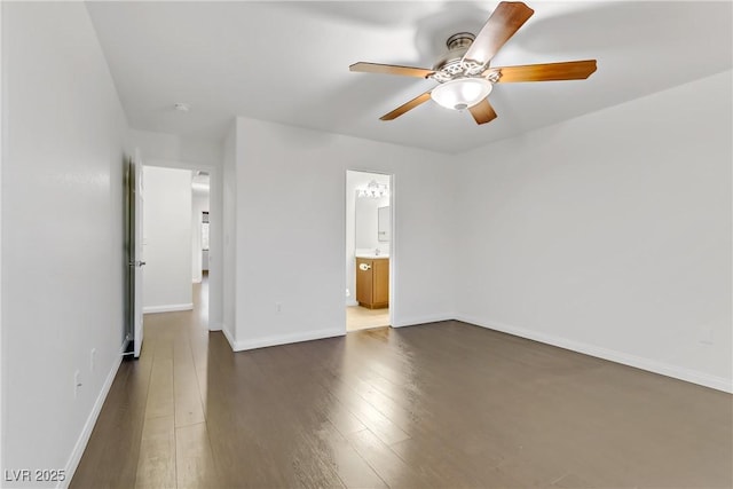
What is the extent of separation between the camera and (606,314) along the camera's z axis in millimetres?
3361

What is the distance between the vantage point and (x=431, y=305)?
16.1 ft

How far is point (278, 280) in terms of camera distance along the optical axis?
3775 mm

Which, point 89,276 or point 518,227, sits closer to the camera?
point 89,276

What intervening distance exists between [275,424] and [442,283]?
338 centimetres

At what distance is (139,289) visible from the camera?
10.7 ft

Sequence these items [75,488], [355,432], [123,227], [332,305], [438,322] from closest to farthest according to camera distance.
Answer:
[75,488], [355,432], [123,227], [332,305], [438,322]

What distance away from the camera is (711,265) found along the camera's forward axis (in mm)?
2750

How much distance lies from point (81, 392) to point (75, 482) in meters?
0.44

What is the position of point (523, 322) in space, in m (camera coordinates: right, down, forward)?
(1.89, 0.94, 4.14)

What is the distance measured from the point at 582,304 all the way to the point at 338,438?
2908mm

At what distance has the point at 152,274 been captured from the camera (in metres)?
5.53

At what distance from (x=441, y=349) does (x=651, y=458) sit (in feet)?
6.50

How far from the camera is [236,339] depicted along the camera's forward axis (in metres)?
3.54

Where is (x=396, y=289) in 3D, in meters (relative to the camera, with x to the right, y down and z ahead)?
(0.41, 0.60, 4.62)

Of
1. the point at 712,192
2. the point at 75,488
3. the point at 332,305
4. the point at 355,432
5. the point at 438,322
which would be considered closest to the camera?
the point at 75,488

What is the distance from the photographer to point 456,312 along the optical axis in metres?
5.07

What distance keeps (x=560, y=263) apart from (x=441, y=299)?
5.62 feet

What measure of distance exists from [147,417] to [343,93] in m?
2.80

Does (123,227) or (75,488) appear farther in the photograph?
(123,227)

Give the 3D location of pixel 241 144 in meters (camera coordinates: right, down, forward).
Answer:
(-1.29, -1.03, 3.56)

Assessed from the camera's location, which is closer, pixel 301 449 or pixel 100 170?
pixel 301 449

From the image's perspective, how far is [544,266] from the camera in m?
3.93
